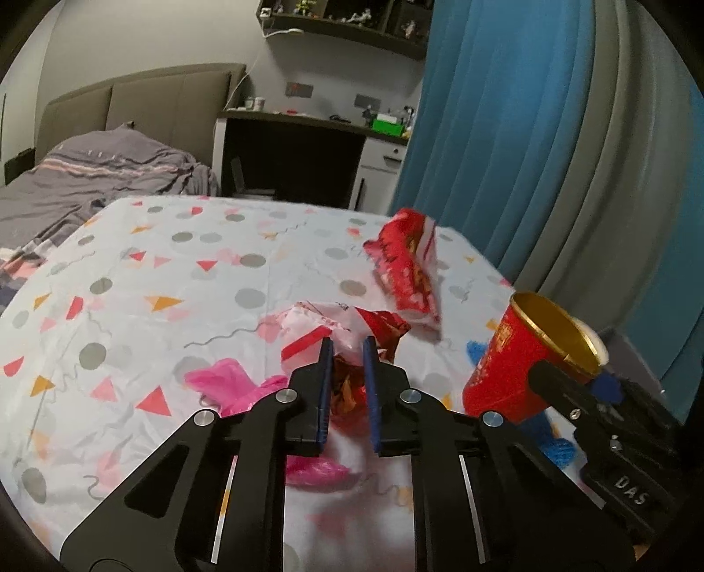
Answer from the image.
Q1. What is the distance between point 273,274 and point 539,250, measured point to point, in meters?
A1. Around 0.549 meters.

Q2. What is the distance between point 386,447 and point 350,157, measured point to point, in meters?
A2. Around 1.325 meters.

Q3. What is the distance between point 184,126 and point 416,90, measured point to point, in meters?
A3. Around 1.482 meters.

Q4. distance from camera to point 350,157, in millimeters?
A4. Roughly 1217 millimeters.

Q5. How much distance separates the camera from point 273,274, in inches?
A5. 11.8 inches.

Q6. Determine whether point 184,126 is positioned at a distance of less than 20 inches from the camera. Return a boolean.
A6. false

